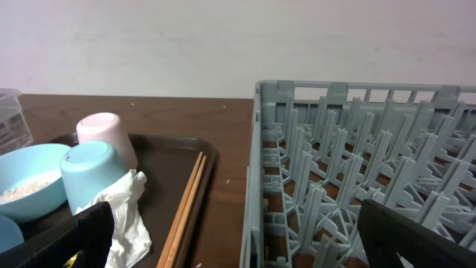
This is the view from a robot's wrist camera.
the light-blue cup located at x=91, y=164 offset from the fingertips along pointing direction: 14 cm
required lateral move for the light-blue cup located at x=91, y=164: left
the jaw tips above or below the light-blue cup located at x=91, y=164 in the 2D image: below
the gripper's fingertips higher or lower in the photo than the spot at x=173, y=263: higher
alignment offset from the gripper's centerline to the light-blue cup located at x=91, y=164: left: 15 cm and down: 6 cm
